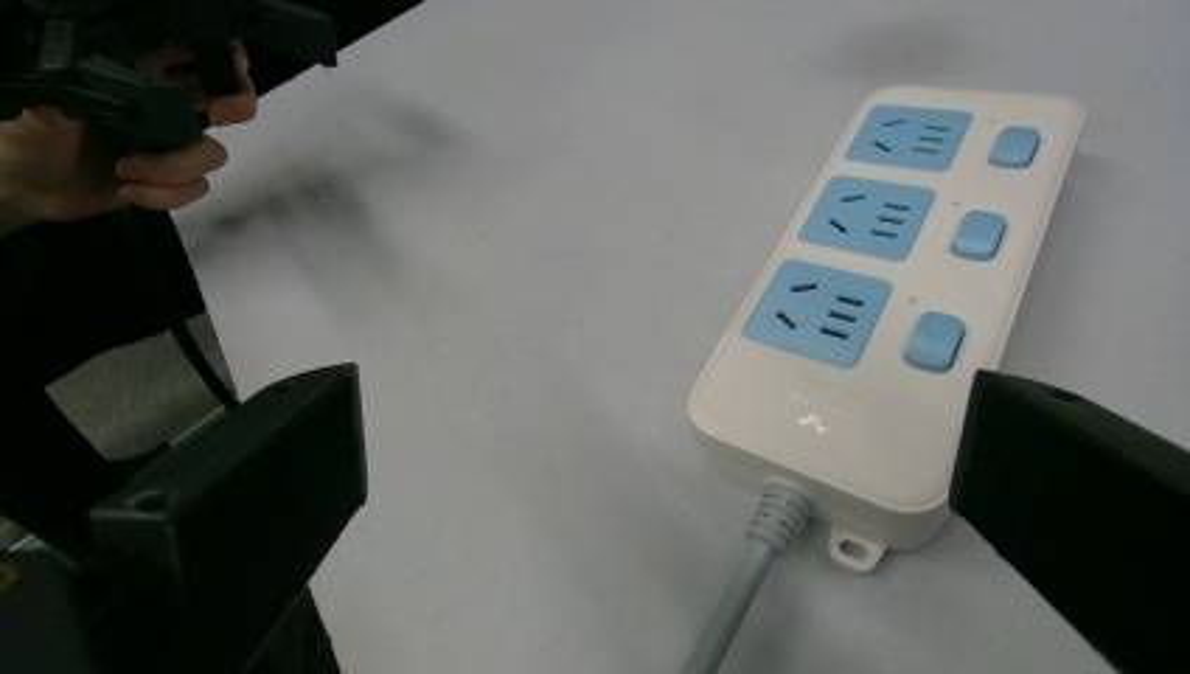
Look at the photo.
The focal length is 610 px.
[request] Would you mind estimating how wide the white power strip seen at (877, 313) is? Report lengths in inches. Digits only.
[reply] 2.7
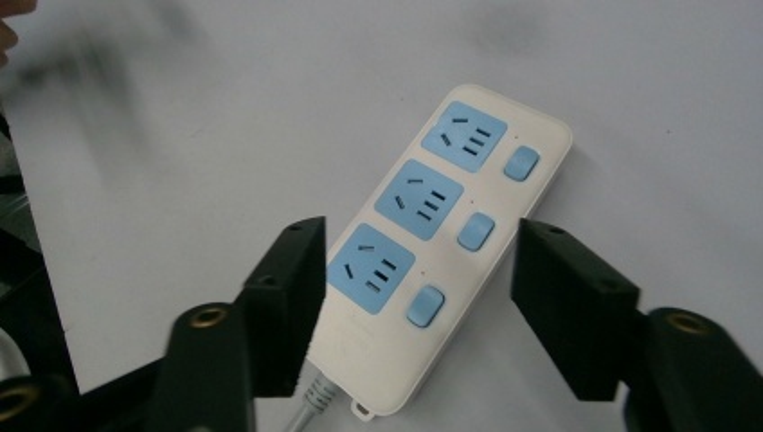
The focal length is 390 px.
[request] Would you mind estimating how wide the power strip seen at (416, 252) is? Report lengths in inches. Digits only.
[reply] 2.7
